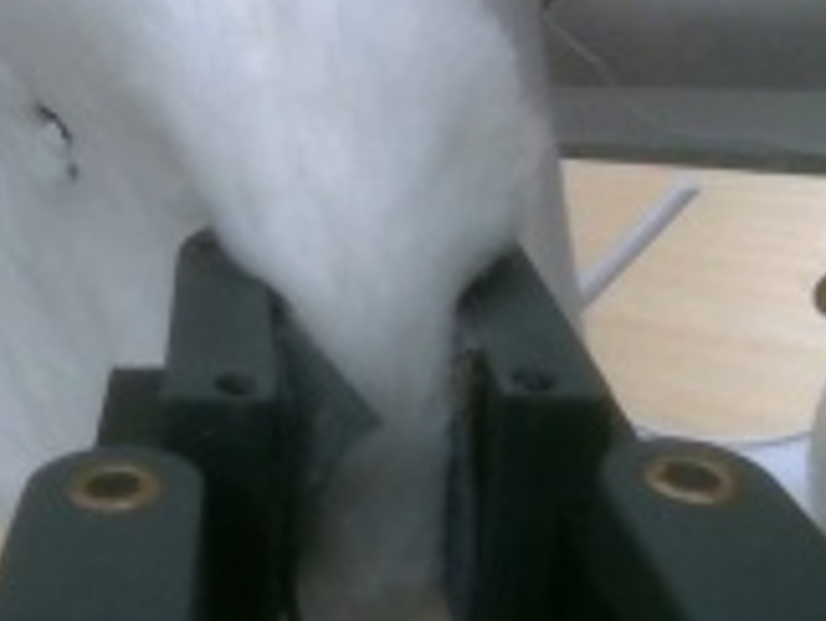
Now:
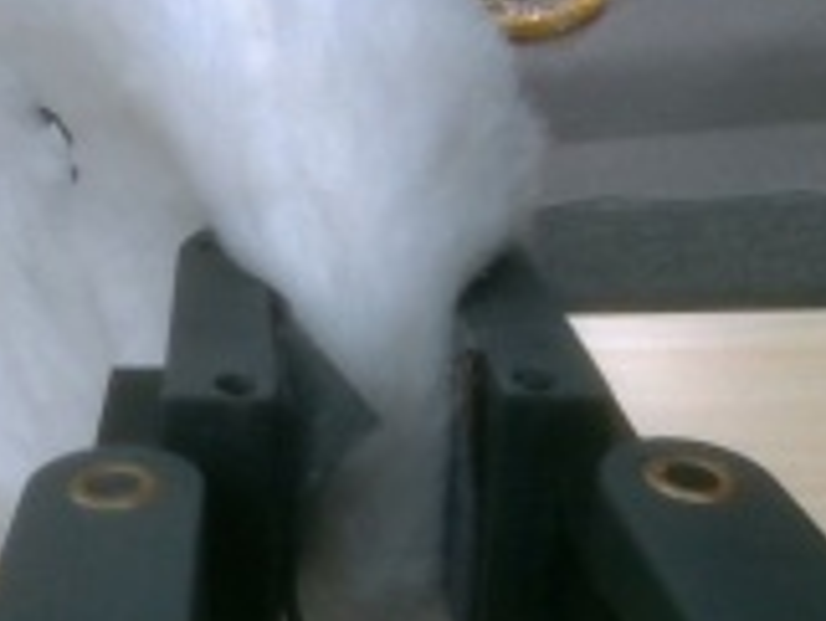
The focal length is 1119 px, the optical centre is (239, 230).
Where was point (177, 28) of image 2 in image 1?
moved
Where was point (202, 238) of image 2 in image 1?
moved
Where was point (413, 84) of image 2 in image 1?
moved
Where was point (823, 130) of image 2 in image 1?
out of view
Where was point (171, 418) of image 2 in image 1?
on the gripper
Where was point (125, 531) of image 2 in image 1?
on the gripper
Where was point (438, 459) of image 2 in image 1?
on the gripper
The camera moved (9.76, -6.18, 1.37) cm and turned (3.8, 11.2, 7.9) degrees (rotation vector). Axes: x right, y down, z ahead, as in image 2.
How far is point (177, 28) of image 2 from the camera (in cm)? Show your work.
Same point in image 1: it moved, so can't triangulate
Depth by eye ~ 9.3 cm
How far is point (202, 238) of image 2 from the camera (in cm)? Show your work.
Same point in image 1: it moved, so can't triangulate
Depth by eye ~ 9.9 cm
